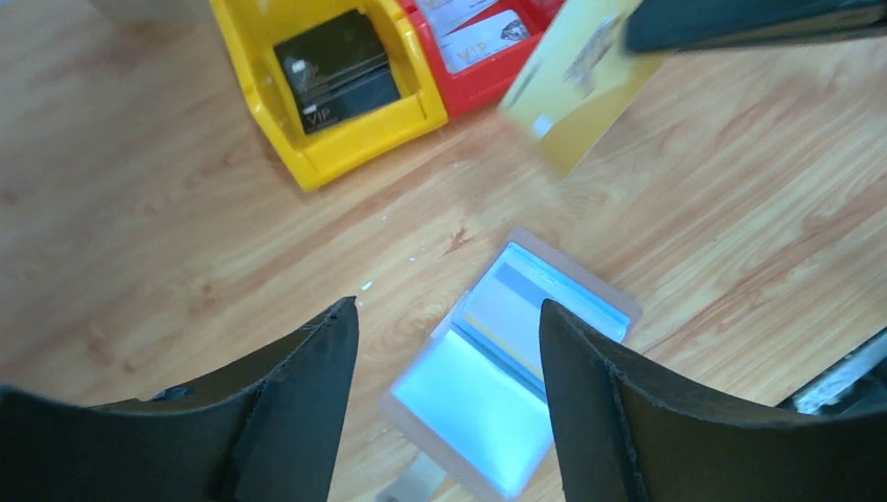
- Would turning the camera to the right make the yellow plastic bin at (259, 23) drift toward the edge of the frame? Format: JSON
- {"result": "yes"}
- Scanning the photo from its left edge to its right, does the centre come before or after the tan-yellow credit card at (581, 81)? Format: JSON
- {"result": "before"}
